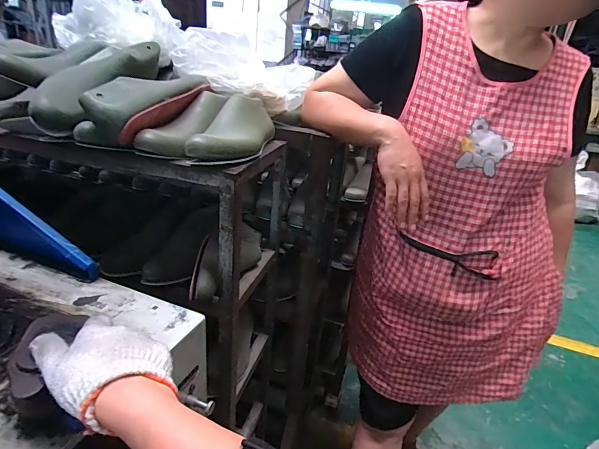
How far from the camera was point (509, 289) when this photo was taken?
78.1 cm

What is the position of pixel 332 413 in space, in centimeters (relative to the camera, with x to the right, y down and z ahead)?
(12.4, 70.5, 139.0)

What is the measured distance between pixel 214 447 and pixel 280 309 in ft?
2.268

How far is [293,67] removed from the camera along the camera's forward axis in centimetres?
86.9

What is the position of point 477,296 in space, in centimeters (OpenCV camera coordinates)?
(35.7, 14.4, 74.9)

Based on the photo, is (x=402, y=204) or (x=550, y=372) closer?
(x=402, y=204)

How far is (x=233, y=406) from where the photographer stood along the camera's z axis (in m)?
0.758

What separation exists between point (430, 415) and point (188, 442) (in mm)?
1118

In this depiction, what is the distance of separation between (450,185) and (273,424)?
31.94 inches

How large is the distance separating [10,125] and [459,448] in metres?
1.618

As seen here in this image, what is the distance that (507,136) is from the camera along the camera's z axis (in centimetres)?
67.9

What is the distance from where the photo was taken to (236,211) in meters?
0.589

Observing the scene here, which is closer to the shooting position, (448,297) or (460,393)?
(448,297)

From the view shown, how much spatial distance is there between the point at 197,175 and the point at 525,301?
2.400 feet

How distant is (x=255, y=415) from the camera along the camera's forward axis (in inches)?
40.64

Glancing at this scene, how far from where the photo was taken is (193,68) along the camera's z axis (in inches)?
28.62

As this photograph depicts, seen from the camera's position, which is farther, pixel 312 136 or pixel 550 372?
pixel 550 372

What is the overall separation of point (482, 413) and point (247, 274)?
126.6cm

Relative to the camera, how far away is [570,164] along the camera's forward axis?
827 millimetres

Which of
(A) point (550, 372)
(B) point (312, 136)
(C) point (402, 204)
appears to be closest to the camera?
(C) point (402, 204)

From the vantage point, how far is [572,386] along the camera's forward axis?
169.8 centimetres

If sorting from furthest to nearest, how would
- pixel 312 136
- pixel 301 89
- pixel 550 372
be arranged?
pixel 550 372, pixel 301 89, pixel 312 136

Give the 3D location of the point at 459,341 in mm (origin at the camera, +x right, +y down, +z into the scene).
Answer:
(349, 255, 813)
